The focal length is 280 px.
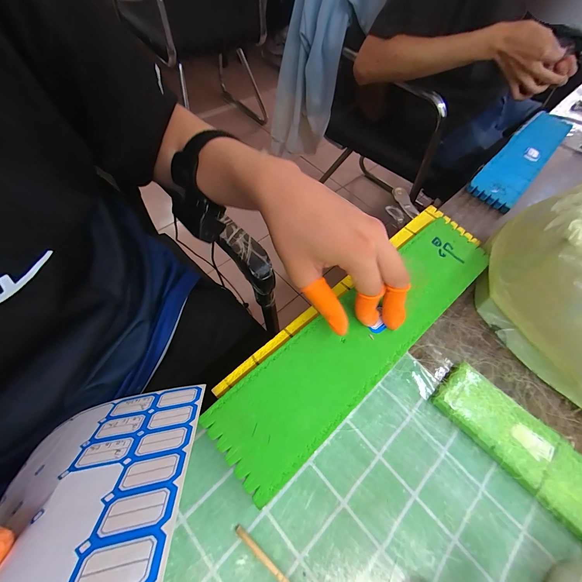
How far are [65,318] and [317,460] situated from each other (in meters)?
0.235

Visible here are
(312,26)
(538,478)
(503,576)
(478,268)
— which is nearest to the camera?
(503,576)

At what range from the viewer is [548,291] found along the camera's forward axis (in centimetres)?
25.7

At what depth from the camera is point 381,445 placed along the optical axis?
24.4cm

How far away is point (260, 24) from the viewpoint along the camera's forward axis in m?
1.182

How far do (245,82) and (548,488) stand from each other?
1.842 metres

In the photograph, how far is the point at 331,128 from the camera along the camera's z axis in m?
0.901

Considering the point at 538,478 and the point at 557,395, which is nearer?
the point at 538,478

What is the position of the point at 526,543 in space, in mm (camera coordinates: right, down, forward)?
(186, 199, 220)

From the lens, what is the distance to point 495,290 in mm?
306

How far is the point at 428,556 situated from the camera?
8.26 inches

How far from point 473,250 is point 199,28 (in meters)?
1.695

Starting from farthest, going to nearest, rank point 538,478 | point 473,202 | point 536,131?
point 536,131 > point 473,202 > point 538,478

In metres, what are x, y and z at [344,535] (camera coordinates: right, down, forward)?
(0.041, 0.185, 0.211)

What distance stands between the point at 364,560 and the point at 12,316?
0.996ft

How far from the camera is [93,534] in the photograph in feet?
0.346

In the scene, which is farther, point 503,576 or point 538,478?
point 538,478

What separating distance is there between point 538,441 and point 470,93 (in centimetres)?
84.8

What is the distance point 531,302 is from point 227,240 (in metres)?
0.354

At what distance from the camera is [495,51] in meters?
0.542

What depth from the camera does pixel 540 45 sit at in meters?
0.499

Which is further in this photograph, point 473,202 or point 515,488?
point 473,202

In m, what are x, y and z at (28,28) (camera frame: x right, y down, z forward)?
(-0.136, -0.136, 0.144)
